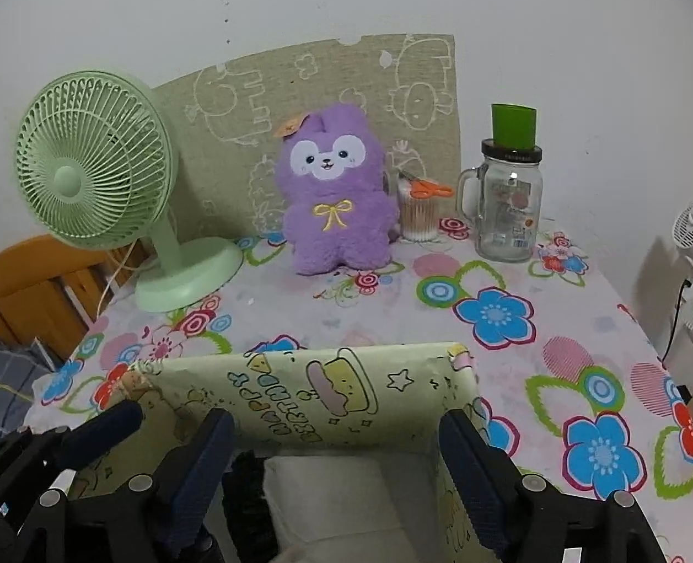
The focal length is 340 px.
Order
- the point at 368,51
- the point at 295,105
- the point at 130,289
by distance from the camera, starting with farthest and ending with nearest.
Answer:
1. the point at 130,289
2. the point at 295,105
3. the point at 368,51

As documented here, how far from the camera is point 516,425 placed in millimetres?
209

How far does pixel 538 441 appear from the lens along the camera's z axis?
0.19 metres

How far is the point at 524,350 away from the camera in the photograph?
0.27 m

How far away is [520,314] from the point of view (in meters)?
0.31

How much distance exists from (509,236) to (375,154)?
18.5 cm

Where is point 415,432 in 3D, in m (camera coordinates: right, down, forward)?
(0.042, 0.088, 0.185)

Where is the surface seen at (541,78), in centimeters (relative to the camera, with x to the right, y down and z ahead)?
(28.2, -30.7, 37.2)

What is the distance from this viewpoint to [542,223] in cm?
46.2

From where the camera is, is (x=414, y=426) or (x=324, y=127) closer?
(x=414, y=426)

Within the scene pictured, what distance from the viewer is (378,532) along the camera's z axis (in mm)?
128

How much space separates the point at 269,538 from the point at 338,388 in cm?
9.0

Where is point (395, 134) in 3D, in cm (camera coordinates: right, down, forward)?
(6.9, -21.0, 44.6)

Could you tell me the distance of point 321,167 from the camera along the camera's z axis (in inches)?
14.97

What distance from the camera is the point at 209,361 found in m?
0.17

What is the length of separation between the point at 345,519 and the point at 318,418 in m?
0.06

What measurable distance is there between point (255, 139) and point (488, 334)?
40.1 centimetres

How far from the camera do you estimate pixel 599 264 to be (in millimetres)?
525

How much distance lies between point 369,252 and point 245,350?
175 mm

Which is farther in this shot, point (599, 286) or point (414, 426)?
point (599, 286)

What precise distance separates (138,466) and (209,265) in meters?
0.32

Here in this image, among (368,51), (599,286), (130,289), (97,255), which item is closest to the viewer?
(599,286)

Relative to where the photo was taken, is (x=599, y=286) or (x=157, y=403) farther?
(x=599, y=286)
